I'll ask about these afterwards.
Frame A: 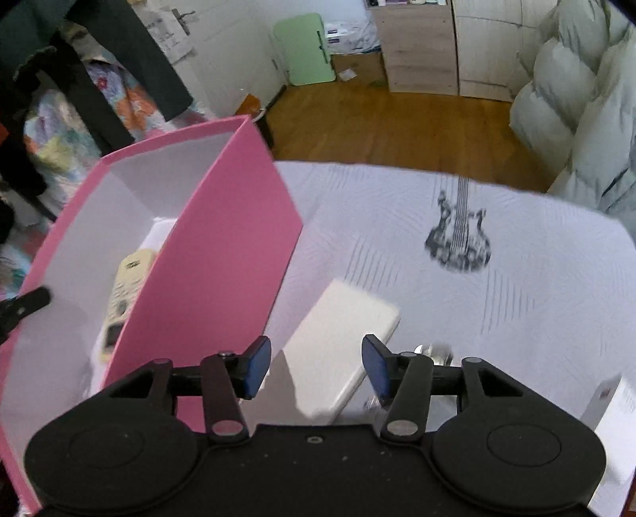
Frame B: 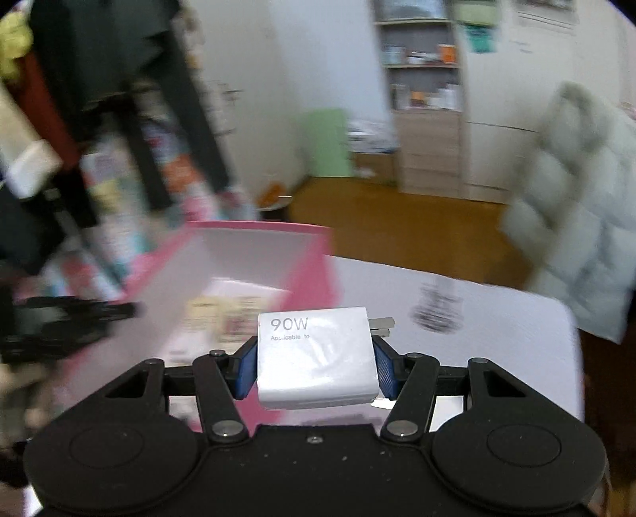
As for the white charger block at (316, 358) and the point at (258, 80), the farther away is the point at (258, 80).
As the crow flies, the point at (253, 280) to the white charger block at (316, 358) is 32 centimetres.
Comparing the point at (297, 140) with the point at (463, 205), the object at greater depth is the point at (297, 140).
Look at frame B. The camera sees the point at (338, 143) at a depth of 227 centimetres.
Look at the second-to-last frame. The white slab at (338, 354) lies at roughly 17 centimetres from the camera.
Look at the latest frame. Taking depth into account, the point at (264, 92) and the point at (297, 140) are 58 centimetres apart.
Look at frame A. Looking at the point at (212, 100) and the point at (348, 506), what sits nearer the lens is the point at (348, 506).
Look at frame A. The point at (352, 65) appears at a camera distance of 164 centimetres.
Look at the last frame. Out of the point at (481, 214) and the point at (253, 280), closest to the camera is the point at (253, 280).
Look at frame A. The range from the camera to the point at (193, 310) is 14 centimetres.
